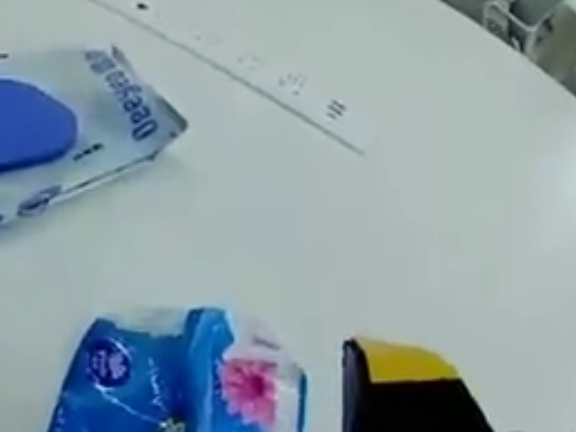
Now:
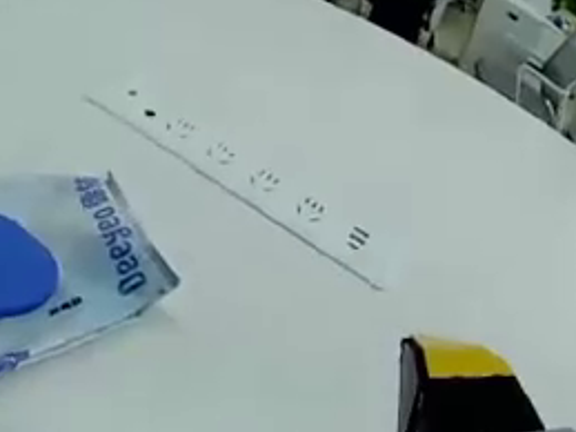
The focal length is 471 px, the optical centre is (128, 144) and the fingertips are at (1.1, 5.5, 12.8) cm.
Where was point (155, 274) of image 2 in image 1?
[166, 120]
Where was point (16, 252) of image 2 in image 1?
[37, 111]
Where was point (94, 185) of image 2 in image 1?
[101, 56]
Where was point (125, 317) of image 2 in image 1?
[141, 158]
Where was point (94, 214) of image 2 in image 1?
[105, 77]
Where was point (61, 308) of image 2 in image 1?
[83, 154]
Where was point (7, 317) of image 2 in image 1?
[35, 164]
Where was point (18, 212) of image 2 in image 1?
[35, 79]
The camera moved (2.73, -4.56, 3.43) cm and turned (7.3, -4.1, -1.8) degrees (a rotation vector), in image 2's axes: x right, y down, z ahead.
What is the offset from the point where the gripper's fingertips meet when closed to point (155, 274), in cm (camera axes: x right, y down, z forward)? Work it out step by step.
Match in image 1: (166, 120)
Lens distortion: small
Without the rotation = (166, 120) rotated by (-7.3, 4.1, 1.8) degrees = (200, 182)
Parallax in y = 182 - 274 = -92 px
Pixels from centre = 182 - 144 = 38 px
Depth = (focal length · move down - pixels from centre · move ahead) / parallax = (471 · (-4.56) - 38 · 3.43) / (-92) = (-2147.76 - 130.34) / (-92) = -2278.1 / (-92) = 24.8 cm
Right of the camera ≈ 1.4 cm
Down from the camera ≈ 7.1 cm
Offset = (right, down, depth) - fingertips = (1.4, 7.1, 24.8) - (1.1, 5.5, 12.8) = (0.3, 1.6, 12.0) cm
Between the fingers? no
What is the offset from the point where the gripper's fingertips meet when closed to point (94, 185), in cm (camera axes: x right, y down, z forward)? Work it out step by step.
Match in image 1: (101, 56)
Lens distortion: small
Without the rotation = (101, 56) rotated by (-7.3, 4.1, 1.8) degrees = (137, 117)
Parallax in y = 117 - 185 = -68 px
Pixels from centre = 117 - 144 = -27 px
Depth = (focal length · move down - pixels from centre · move ahead) / parallax = (471 · (-4.56) - (-27) · 3.43) / (-68) = (-2147.76 - (-92.61)) / (-68) = -2055.15 / (-68) = 30.2 cm
Right of the camera = (x - centre x) · depth / focal length = (94 - 128) · 30.2 / 471 = -2.2 cm
Down from the camera = (y - centre y) · depth / focal length = (185 - 144) · 30.2 / 471 = 2.6 cm
Offset = (right, down, depth) - fingertips = (-2.2, 2.6, 30.2) - (1.1, 5.5, 12.8) = (-3.3, -2.9, 17.4) cm
Between the fingers? no
